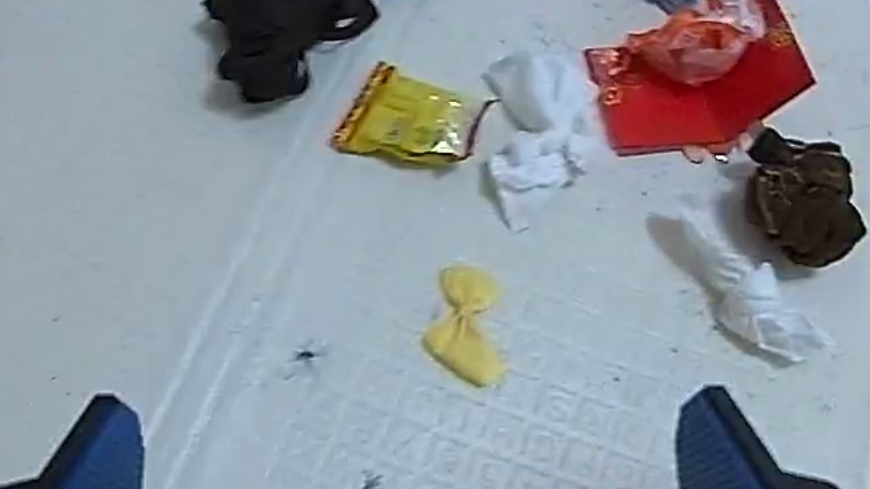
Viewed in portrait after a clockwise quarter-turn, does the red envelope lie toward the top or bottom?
bottom
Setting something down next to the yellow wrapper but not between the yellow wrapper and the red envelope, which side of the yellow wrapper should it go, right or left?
left
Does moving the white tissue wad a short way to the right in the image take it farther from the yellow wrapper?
yes
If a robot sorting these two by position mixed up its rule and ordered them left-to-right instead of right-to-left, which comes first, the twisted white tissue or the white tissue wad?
the white tissue wad
